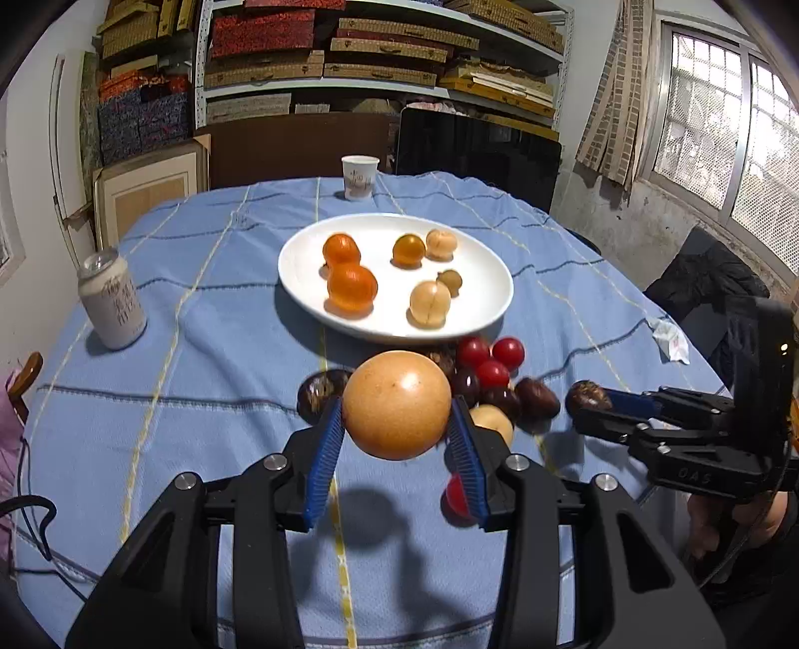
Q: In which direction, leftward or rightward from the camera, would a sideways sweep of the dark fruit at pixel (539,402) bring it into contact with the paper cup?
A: leftward
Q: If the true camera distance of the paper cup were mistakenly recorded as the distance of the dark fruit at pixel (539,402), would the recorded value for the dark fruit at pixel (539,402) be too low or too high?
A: too high
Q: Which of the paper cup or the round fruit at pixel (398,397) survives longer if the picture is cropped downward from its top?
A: the round fruit
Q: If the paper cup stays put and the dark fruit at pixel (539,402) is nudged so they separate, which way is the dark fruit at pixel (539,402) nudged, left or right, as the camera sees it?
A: right
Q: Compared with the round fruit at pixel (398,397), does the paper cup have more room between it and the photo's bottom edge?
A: yes
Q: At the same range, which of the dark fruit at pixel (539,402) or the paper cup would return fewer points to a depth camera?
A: the dark fruit
